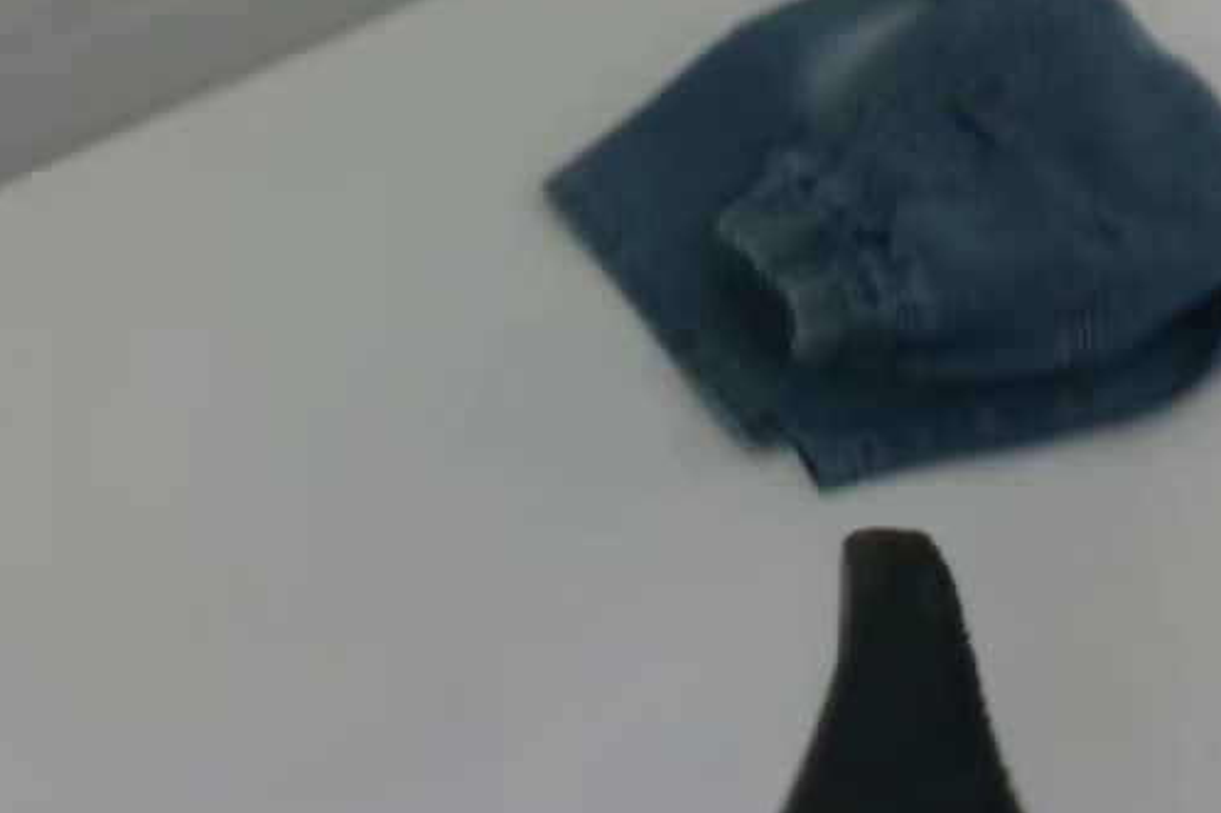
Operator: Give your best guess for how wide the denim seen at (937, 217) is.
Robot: 25.3 centimeters
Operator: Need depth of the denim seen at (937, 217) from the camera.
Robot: 61.7 centimeters
